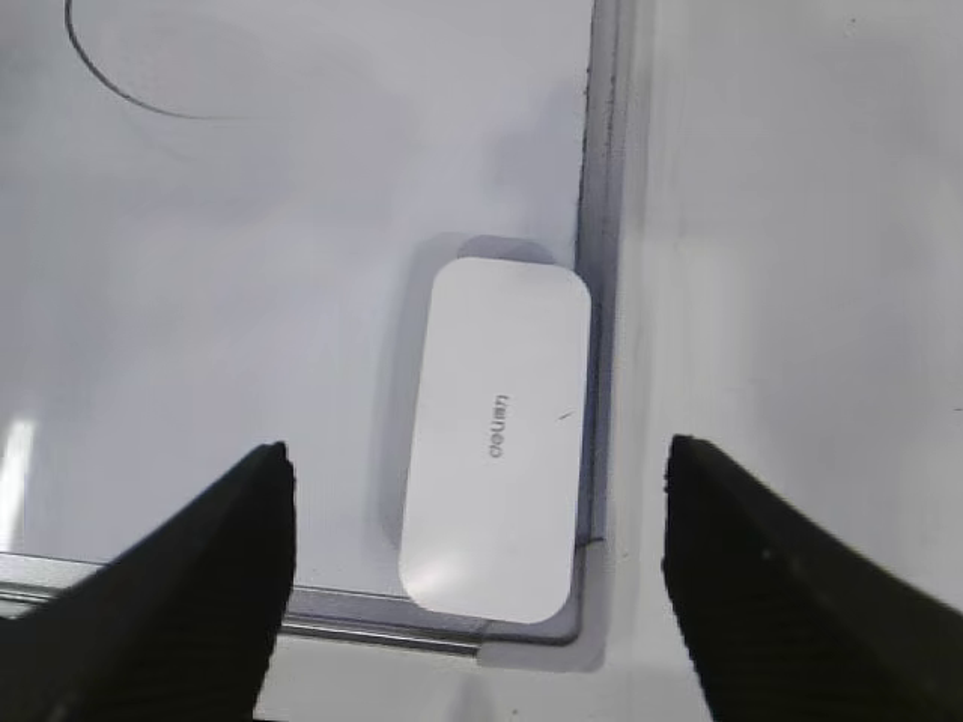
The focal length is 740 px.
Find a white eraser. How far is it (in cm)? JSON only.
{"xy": [500, 417], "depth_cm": 26.6}
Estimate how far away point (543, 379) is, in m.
0.27
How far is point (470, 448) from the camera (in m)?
0.26
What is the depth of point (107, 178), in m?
0.32
